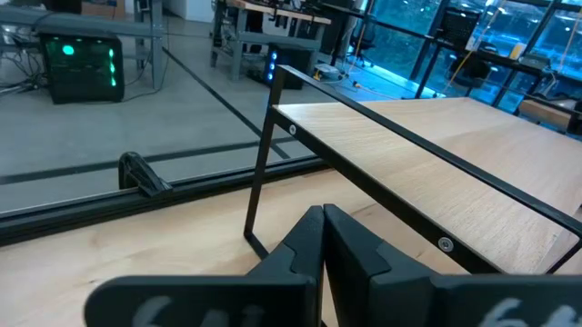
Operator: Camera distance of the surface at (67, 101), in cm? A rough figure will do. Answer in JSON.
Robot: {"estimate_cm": 227}
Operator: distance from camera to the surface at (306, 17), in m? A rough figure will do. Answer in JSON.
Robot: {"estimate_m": 3.48}
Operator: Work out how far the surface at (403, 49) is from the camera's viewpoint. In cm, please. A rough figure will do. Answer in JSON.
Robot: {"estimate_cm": 489}
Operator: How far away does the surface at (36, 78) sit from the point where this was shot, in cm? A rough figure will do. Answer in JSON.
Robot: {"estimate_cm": 234}
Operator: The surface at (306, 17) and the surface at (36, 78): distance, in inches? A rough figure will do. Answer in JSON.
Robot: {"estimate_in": 107}
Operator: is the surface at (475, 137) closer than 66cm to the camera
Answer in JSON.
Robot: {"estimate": true}
